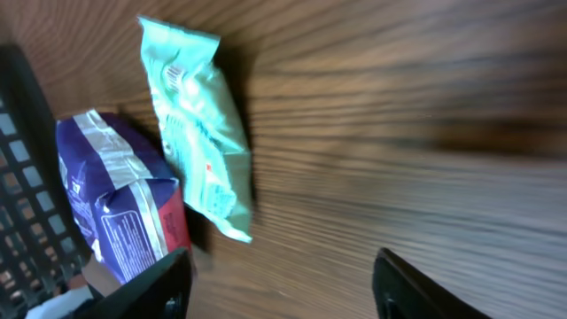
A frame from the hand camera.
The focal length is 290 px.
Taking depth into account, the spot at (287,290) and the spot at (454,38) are 18.5 centimetres apart.
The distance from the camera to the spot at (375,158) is 13.3 centimetres.
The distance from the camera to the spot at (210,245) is 25.6 centimetres.
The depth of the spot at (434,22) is 10.2 centimetres.
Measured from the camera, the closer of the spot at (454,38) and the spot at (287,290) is the spot at (454,38).
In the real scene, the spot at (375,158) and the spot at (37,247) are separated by 45.7 centimetres, point to point.
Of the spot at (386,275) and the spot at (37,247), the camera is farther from the spot at (37,247).
